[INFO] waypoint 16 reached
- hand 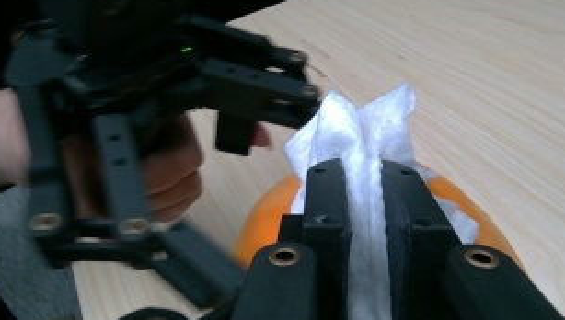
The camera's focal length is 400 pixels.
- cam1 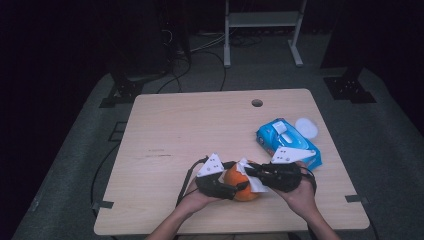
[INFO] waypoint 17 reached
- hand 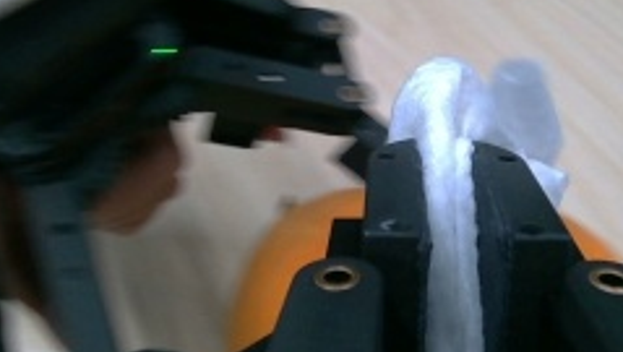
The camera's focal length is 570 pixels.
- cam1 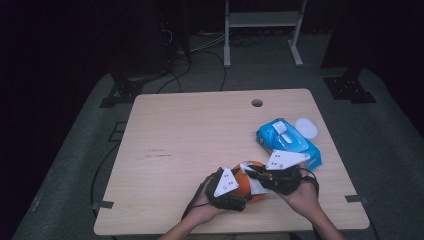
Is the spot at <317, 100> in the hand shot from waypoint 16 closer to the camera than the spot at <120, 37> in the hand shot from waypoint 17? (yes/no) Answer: No.
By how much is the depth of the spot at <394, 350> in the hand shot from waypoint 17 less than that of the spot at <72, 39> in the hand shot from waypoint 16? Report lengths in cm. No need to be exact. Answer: 7 cm.
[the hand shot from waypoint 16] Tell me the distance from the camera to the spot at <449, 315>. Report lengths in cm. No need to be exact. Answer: 6 cm.
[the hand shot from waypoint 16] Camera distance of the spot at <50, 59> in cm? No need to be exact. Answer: 15 cm.
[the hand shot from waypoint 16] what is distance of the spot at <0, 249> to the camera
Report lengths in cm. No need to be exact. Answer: 124 cm.
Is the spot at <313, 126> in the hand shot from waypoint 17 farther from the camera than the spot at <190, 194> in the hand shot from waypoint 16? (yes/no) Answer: No.
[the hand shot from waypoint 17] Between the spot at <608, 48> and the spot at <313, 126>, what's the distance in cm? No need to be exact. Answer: 27 cm.
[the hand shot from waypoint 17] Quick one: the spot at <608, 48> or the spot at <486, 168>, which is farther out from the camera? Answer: The spot at <608, 48>.
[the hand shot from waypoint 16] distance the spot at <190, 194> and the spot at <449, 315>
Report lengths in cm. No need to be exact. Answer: 16 cm.
